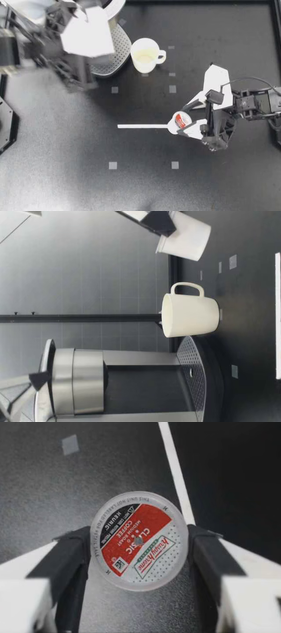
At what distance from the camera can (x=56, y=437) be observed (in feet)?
1.164

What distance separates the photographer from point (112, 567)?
4.67 inches

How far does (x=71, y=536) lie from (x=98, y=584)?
19.4 centimetres

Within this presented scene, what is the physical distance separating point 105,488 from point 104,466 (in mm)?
25

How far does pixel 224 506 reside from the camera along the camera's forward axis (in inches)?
11.05

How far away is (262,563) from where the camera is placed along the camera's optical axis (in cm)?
7.8

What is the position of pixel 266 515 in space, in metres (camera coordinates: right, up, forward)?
(0.109, 0.011, 0.269)

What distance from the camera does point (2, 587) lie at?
6.8cm

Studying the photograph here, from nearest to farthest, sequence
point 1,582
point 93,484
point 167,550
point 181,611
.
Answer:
point 1,582 → point 167,550 → point 181,611 → point 93,484

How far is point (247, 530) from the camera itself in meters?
0.269

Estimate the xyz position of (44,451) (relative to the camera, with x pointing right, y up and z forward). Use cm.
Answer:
(-11.0, 8.7, 35.5)

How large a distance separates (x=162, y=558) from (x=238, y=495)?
18.7 cm

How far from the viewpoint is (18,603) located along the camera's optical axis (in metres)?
0.062

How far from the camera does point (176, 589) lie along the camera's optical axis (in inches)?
10.70

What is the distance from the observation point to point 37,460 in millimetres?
354

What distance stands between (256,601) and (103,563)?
6.8 cm

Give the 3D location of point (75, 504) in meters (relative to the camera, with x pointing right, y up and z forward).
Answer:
(-0.068, 0.024, 0.323)

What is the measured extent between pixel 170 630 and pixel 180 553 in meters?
0.169

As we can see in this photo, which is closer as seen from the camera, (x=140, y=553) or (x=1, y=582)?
(x=1, y=582)

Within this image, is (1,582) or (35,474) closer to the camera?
(1,582)

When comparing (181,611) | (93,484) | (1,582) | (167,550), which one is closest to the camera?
(1,582)

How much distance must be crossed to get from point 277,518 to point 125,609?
154 mm

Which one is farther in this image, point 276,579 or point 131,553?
point 131,553
